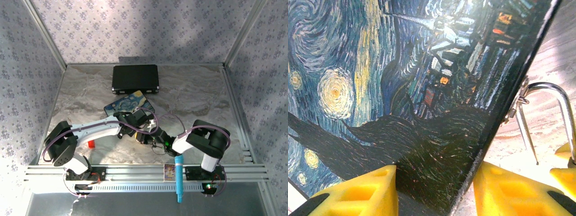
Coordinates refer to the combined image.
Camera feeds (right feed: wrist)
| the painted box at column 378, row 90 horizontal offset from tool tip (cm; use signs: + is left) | 3 |
